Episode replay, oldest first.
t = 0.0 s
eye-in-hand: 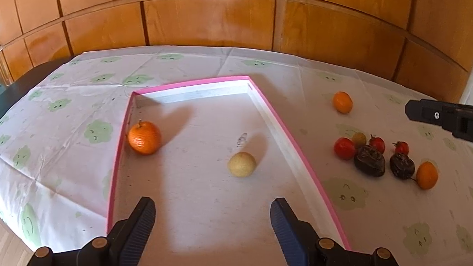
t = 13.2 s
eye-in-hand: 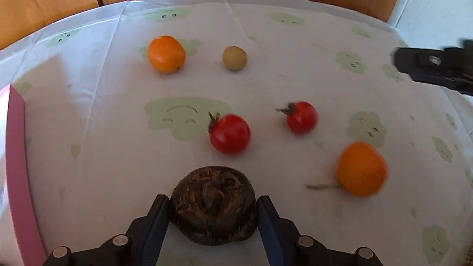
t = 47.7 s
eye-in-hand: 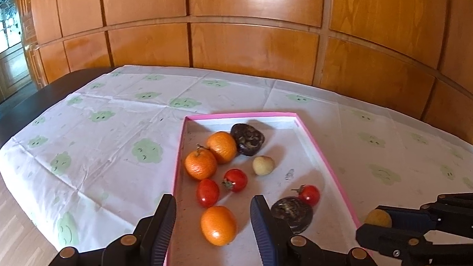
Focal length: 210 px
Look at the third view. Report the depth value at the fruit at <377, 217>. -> 11.1 cm
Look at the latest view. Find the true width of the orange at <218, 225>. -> 3.4 cm
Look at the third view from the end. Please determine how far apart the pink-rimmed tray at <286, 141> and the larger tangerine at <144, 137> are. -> 16.0 cm
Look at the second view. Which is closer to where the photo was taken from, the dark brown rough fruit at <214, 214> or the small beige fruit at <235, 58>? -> the dark brown rough fruit
